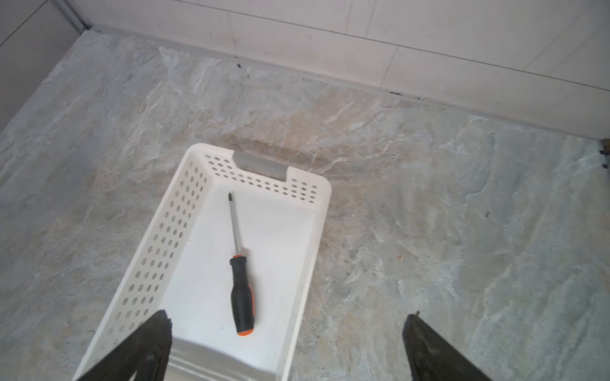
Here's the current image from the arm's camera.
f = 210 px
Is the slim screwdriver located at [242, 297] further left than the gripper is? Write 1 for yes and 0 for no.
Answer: 1
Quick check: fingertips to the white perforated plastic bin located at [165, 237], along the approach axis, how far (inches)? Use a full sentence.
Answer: For the fingertips to be even with the white perforated plastic bin located at [165, 237], the arm must advance 7.1 in.
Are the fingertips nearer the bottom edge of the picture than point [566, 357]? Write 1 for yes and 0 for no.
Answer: 0.
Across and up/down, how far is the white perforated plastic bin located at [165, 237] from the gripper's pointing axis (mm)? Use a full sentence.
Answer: The sideways and vertical offset from the gripper's axis to the white perforated plastic bin located at [165, 237] is 194 mm to the left and 94 mm down.
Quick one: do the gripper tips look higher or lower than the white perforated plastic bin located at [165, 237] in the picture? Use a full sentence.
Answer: The gripper tips are lower in the picture.
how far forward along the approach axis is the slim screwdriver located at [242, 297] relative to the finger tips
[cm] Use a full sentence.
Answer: Moving straight along its axis, the tool tip reaches the level of the slim screwdriver located at [242, 297] after 14.3 cm.
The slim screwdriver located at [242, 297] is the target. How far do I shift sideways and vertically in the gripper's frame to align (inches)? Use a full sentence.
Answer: The alignment correction needed for the slim screwdriver located at [242, 297] in gripper coordinates is 3.3 in to the left and 6.3 in down.
